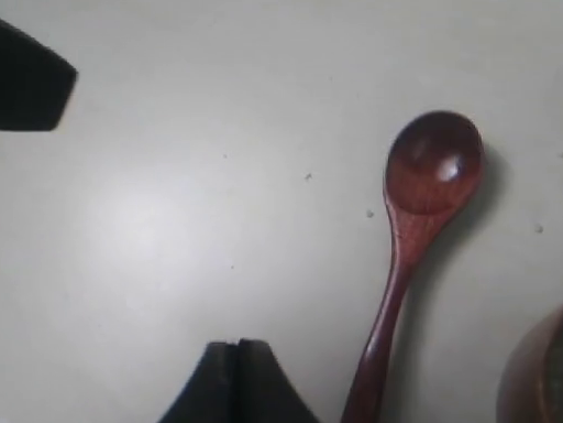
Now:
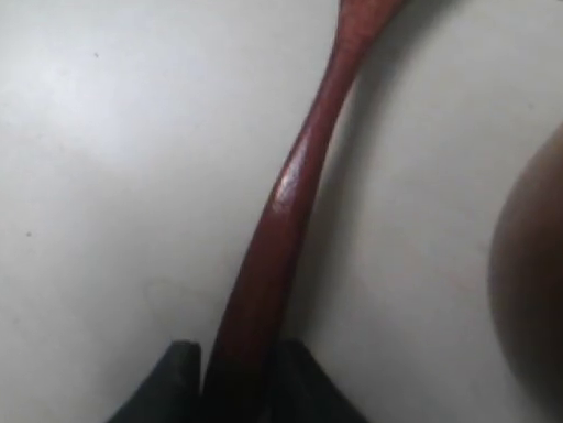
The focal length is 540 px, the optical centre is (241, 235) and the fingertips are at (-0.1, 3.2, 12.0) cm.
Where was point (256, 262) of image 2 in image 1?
[355, 400]
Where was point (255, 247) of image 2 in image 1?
[354, 390]
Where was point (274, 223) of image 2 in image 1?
[364, 375]
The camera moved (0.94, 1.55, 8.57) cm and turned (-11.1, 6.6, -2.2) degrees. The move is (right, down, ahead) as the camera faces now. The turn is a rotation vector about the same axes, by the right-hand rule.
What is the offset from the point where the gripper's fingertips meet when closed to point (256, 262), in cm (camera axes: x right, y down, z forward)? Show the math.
In image 1: (355, 400)
Lens distortion: too large to triangulate
Estimated depth: about 12.1 cm
Right of the camera = (x - centre x) * depth / focal length = (256 - 241) * 12.1 / 540 = 0.3 cm
Down from the camera = (y - centre y) * depth / focal length = (262 - 235) * 12.1 / 540 = 0.6 cm
Offset = (right, down, depth) - fingertips = (0.3, 0.6, 12.1) - (-0.1, 3.2, 12.0) = (0.4, -2.6, 0.1) cm
Between the fingers? no
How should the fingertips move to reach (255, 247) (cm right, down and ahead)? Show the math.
In image 1: (354, 390)
Lens distortion: small
Without the rotation = (354, 390) rotated by (11.1, -6.6, 2.2) degrees = (284, 283)
Shift in y = 283 - 247 = 36 px
Pixels from centre = 283 - 235 = 48 px
Depth = (focal length * move down - pixels from centre * move ahead) / shift = (540 * 1.55 - 48 * 8.57) / 36 = (837 - 411.36) / 36 = 425.64 / 36 = 11.8 cm
Right of the camera = (x - centre x) * depth / focal length = (255 - 241) * 11.8 / 540 = 0.3 cm
Down from the camera = (y - centre y) * depth / focal length = (247 - 235) * 11.8 / 540 = 0.3 cm
Offset = (right, down, depth) - fingertips = (0.3, 0.3, 11.8) - (-0.1, 3.2, 12.0) = (0.4, -2.9, -0.2) cm
Between the fingers? no
